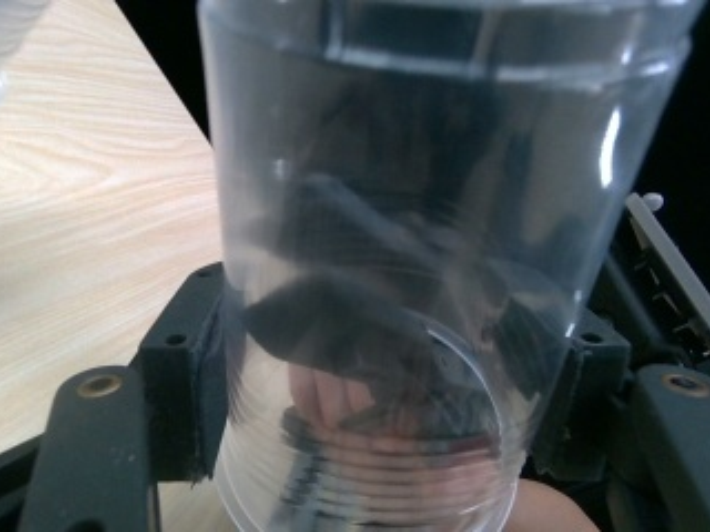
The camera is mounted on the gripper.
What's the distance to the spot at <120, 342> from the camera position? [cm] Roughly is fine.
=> about 25 cm
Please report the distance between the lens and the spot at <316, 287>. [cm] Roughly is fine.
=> about 7 cm
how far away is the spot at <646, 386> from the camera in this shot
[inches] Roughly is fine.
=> about 3 in
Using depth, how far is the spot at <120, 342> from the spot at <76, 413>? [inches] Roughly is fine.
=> about 8 in
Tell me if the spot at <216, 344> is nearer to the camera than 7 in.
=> yes
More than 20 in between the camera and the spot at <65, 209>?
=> no
